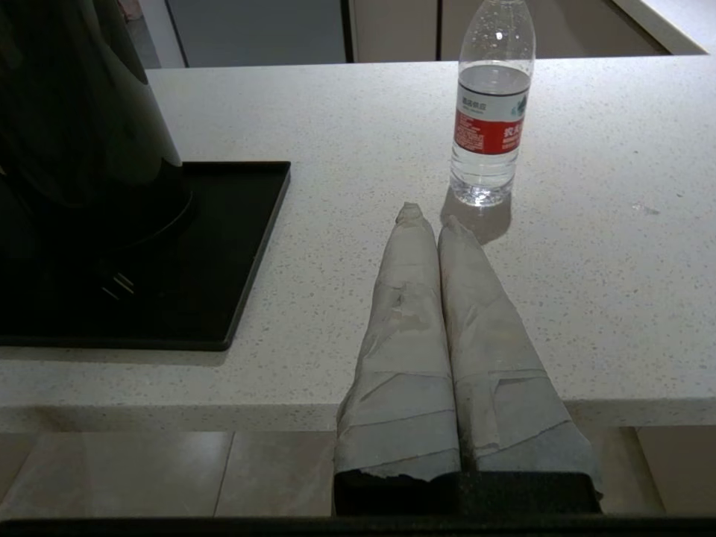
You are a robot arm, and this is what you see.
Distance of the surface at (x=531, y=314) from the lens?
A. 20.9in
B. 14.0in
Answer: B.
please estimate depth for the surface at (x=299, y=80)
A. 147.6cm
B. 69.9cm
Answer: B.
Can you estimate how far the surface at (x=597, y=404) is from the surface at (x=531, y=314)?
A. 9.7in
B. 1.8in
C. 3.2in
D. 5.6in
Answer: C.
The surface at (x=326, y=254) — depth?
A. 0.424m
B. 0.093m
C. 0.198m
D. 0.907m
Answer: A.
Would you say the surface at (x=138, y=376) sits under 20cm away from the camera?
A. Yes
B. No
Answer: B.
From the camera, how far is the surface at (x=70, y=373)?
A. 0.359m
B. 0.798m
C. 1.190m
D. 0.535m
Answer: A.
